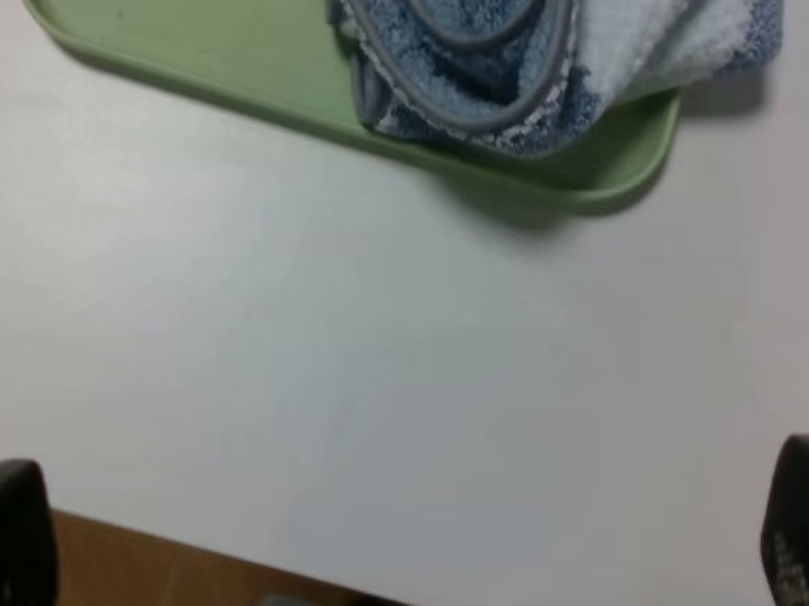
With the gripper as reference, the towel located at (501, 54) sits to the right.
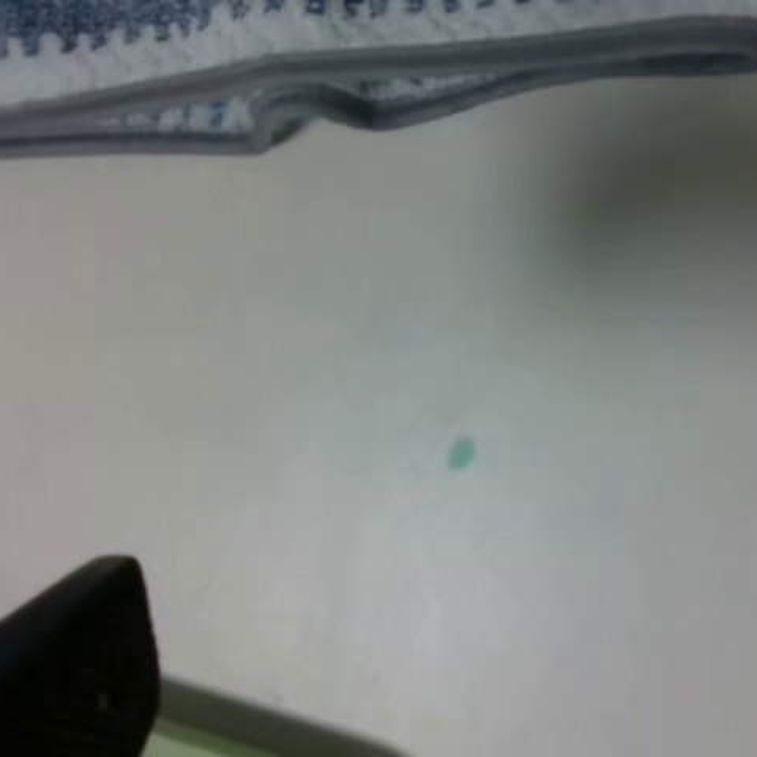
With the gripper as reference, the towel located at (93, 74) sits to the left.
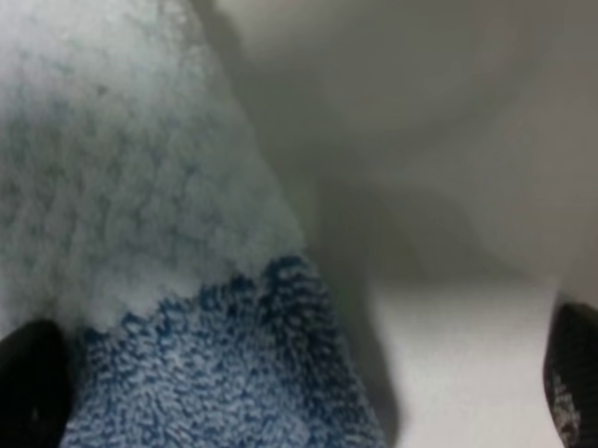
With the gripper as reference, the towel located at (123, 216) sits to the left.
